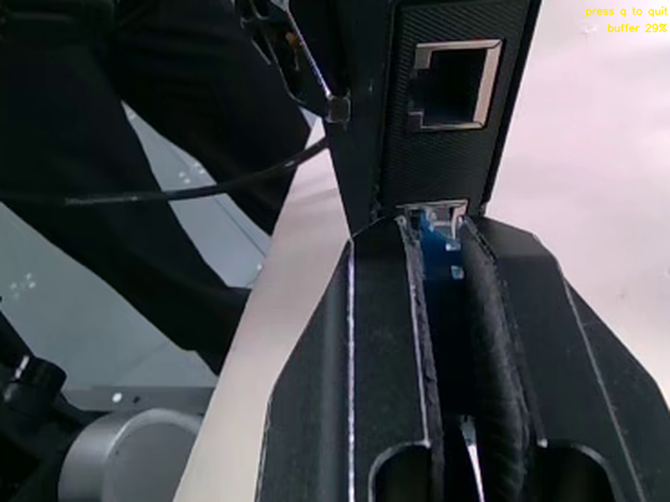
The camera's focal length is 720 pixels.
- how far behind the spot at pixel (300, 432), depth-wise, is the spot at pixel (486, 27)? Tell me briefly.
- The spot at pixel (486, 27) is farther by 27 mm.
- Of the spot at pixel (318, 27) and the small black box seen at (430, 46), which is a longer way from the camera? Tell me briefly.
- The spot at pixel (318, 27) is the more distant one.
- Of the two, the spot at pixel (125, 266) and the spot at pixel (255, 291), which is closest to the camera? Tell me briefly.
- The spot at pixel (255, 291) is the nearer one.
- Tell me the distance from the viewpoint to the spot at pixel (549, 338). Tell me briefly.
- It's roughly 67 mm from the lens.
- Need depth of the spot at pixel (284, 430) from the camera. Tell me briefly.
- 64 mm or so.
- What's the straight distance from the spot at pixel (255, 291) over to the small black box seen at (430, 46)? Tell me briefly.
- 231 mm
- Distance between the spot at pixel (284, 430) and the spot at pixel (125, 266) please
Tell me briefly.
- Roughly 793 mm.
